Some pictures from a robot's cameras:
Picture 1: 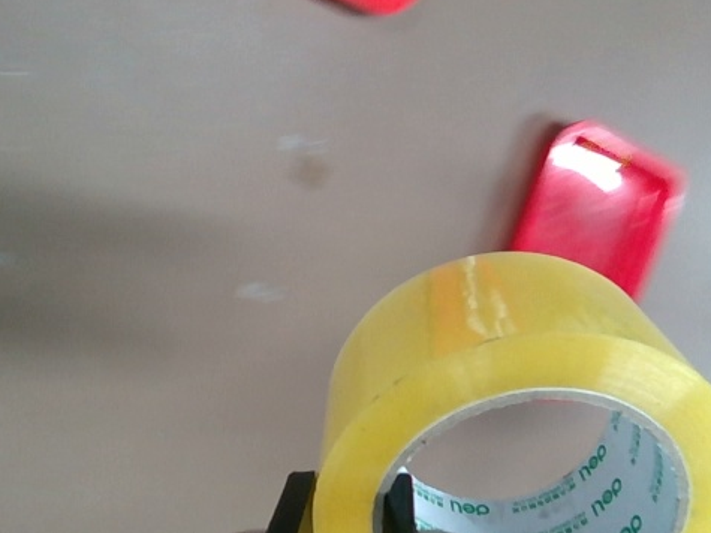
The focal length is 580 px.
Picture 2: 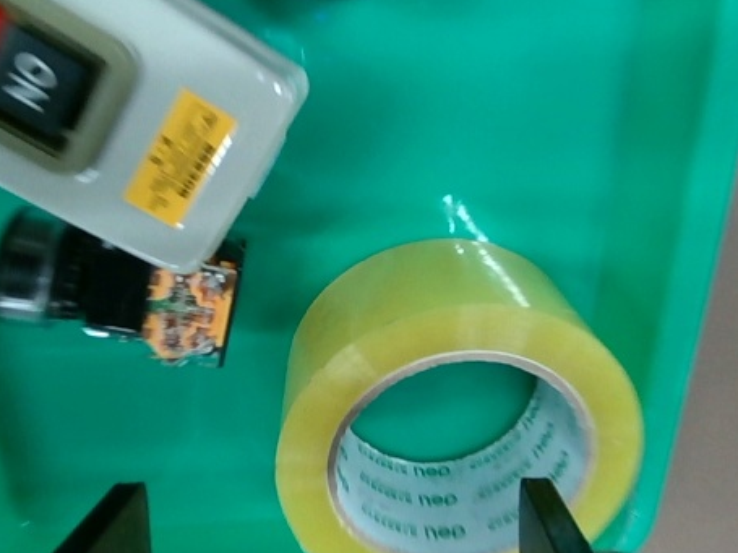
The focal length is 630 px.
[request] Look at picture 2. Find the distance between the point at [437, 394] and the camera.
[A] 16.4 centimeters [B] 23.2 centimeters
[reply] [B]
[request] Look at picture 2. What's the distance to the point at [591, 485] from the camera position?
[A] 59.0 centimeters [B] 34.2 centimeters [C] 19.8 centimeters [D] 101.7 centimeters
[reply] [C]
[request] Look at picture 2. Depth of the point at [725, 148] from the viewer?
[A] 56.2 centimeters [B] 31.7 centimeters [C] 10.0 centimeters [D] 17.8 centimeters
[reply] [D]
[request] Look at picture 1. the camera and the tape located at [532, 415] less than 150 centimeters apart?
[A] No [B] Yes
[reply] [B]
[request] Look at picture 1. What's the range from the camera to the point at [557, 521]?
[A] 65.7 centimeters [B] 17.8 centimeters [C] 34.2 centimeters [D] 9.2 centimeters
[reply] [B]
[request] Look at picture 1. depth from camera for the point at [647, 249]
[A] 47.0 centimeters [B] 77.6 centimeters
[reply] [B]
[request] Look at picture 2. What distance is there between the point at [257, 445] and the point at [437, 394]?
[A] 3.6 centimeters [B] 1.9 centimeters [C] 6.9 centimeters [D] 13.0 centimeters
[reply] [C]
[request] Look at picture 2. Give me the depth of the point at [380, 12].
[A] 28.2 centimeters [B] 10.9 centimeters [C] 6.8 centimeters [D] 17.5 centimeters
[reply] [D]
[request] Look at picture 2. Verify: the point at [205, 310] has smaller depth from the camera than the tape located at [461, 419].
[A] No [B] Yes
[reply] [B]
